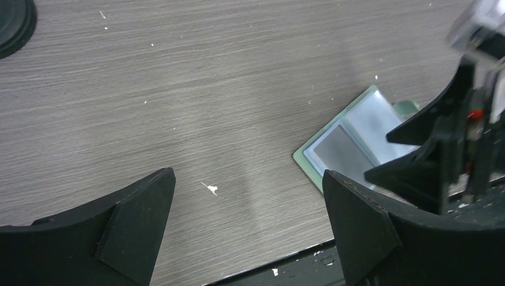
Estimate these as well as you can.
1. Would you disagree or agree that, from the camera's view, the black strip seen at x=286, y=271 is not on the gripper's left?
Agree.
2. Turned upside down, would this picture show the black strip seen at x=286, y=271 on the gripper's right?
No.
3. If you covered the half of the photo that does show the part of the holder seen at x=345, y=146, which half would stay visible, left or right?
Left.
